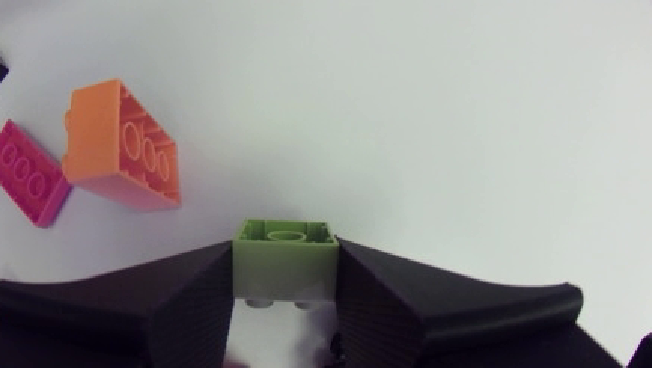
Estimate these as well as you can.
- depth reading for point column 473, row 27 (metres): 0.184
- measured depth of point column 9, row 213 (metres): 0.130
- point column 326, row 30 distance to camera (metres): 0.171
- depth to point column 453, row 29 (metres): 0.181
